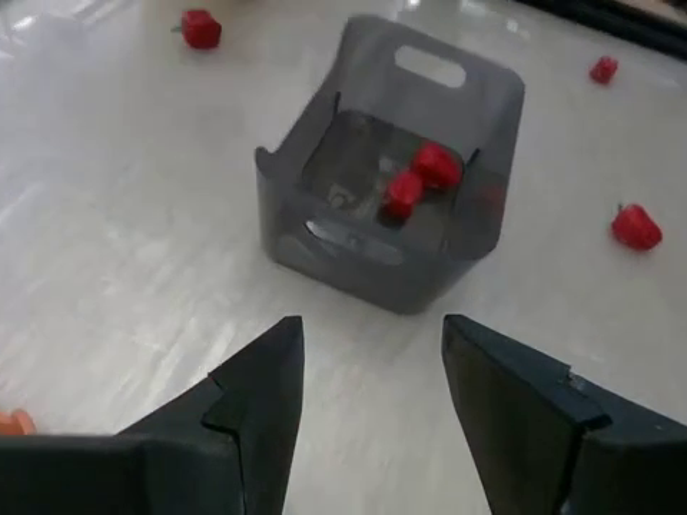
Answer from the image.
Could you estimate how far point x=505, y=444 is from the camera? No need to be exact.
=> ~8 cm
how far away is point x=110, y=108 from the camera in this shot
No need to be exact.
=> ~35 cm
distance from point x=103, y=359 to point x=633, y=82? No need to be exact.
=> ~61 cm
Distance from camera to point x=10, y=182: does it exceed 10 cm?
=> yes
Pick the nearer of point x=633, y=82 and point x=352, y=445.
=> point x=352, y=445
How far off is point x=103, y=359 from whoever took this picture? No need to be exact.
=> ~25 cm
